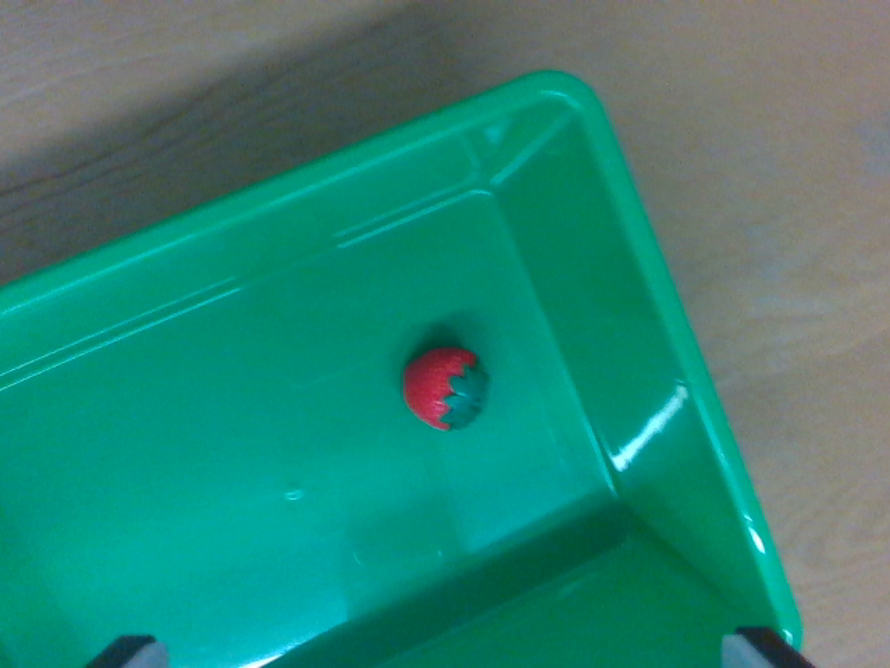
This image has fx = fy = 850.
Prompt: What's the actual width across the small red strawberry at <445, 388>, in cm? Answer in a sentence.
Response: The real-world width of the small red strawberry at <445, 388> is close to 2.9 cm.

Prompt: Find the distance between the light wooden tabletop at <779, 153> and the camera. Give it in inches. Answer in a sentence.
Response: From the lens, the light wooden tabletop at <779, 153> is about 12.3 in away.

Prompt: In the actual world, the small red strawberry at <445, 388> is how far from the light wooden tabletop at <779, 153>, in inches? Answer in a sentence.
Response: Going straight from the small red strawberry at <445, 388> to the light wooden tabletop at <779, 153> covers 5.9 in.

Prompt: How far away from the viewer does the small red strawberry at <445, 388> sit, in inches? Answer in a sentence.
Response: The small red strawberry at <445, 388> appears at a camera distance of 11.6 in.

